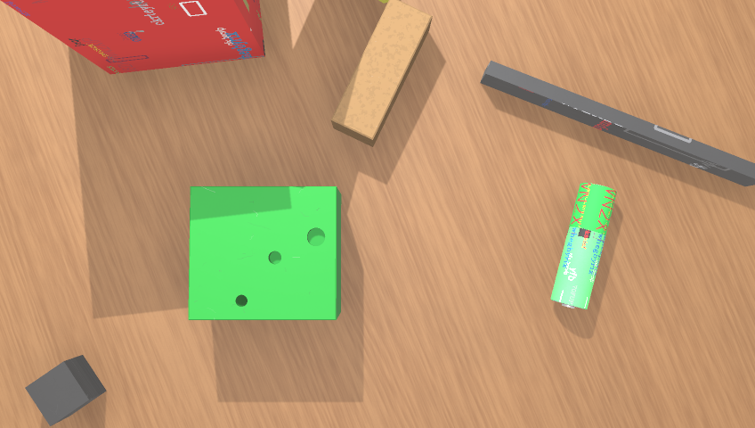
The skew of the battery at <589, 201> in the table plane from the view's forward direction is 13°.
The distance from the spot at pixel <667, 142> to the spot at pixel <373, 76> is 170 mm.
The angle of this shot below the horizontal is 87°.
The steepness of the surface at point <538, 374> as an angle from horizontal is 0°.
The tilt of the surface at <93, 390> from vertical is 0°.
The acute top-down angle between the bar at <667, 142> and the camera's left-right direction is 22°.
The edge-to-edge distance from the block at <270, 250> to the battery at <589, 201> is 121 mm.
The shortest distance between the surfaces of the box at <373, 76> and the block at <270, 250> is 33 mm.
